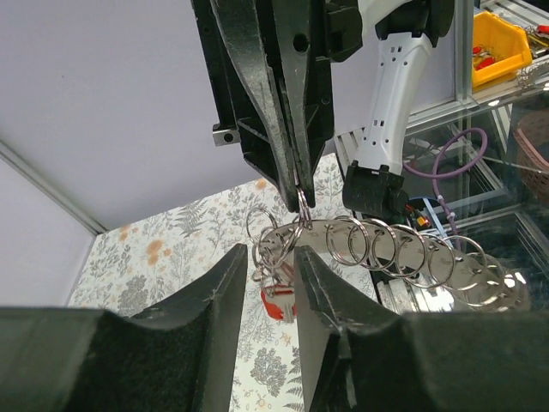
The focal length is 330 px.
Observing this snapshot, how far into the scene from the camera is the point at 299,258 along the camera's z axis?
123 mm

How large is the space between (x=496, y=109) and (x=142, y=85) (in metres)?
0.755

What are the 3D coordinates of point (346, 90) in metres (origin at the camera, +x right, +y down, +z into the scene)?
(0.158, -0.269, 0.745)

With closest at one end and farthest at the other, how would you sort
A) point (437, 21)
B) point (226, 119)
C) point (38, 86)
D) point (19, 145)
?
1. point (226, 119)
2. point (437, 21)
3. point (38, 86)
4. point (19, 145)

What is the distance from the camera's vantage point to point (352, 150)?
0.769 m

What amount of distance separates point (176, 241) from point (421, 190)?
55.0 centimetres

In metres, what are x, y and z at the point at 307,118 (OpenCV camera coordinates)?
(0.018, -0.054, 0.194)

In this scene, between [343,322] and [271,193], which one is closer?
[343,322]

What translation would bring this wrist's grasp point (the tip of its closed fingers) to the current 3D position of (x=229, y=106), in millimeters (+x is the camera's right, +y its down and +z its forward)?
(-26, -83, 58)

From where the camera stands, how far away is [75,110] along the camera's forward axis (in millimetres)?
735

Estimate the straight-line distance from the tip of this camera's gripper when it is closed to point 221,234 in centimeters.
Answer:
61.1

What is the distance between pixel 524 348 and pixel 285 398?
1.660 ft

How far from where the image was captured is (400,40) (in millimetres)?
458

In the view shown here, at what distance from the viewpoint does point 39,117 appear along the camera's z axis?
74.1cm

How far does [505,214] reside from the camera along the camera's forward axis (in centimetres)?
95.0

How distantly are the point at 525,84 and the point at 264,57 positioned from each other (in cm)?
77.9

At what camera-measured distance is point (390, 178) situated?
0.474 m

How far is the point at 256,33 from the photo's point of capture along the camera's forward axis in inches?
6.27

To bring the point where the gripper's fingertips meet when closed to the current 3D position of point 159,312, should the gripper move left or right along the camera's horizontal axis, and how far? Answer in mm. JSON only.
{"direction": "left", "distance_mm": 22}

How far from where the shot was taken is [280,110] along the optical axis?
157mm

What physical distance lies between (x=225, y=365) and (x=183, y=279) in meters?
0.649

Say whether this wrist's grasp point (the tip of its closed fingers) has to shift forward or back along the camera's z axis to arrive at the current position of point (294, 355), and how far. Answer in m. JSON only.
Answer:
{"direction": "forward", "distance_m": 0.356}

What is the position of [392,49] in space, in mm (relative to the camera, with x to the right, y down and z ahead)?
(163, -227, 466)

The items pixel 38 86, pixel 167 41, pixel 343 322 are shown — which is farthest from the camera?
pixel 38 86

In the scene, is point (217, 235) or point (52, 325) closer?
point (52, 325)

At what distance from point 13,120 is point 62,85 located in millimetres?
163
